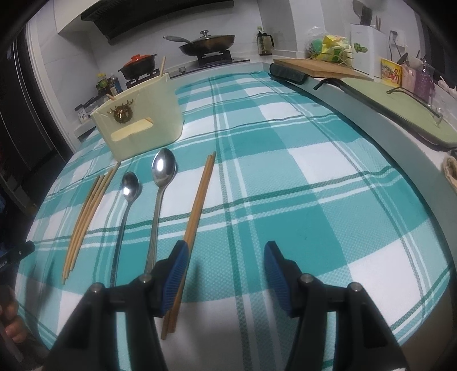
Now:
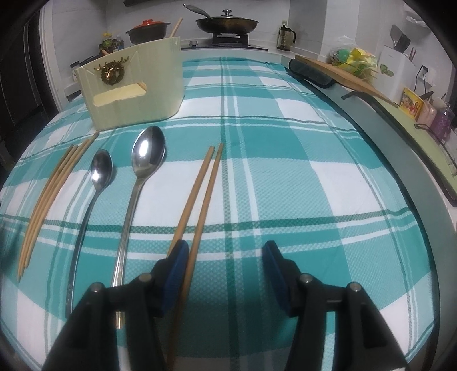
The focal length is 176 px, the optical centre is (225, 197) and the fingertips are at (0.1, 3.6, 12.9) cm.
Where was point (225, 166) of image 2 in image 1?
[221, 167]
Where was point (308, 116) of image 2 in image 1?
[287, 113]
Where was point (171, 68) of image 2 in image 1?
[168, 100]
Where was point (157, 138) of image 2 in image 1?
[169, 156]
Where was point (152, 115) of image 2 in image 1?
[161, 141]
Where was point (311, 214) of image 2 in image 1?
[289, 186]
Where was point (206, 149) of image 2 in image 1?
[206, 158]
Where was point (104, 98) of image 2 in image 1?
[120, 134]
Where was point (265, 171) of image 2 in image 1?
[250, 164]
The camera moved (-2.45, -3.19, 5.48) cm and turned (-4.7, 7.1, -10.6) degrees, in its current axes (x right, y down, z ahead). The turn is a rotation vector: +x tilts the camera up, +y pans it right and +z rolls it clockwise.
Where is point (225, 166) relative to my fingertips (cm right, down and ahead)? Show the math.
Same point in image 1: (221, 167)
Lens distortion: small
Without the rotation = (221, 167) rotated by (4.7, -7.1, 10.6) degrees = (206, 149)
Parallax in x = 206 − 225 = -19 px
Pixels from centre = 206 − 225 = -19 px
Depth = (focal length × move right − pixels from centre × move ahead) / parallax = (176 × (-2.45) − (-19) × 5.48) / (-19) = (-431.2 − (-104.12)) / (-19) = -327.08 / (-19) = 17.2 cm
Right of the camera = (x − centre x) × depth / focal length = (225 − 225) × 17.2 / 176 = 0.0 cm
Down from the camera = (y − centre y) × depth / focal length = (166 − 197) × 17.2 / 176 = -3.0 cm
From the fingertips = (right, down, depth) − fingertips = (0.0, -3.0, 17.2) − (0.1, 3.6, 12.9) = (-0.1, -6.6, 4.3) cm
If I closed now, would that point be between the fingertips? no
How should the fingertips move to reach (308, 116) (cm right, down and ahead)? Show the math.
Same point in image 1: (287, 113)
Lens distortion: too large to triangulate
Depth by eye ≈ 25.2 cm
Right of the camera ≈ 14.2 cm
Down from the camera ≈ -13.8 cm
From the fingertips = (right, down, depth) − fingertips = (14.2, -13.8, 25.2) − (0.1, 3.6, 12.9) = (14.1, -17.4, 12.3) cm
If I closed now, would that point be between the fingertips? no
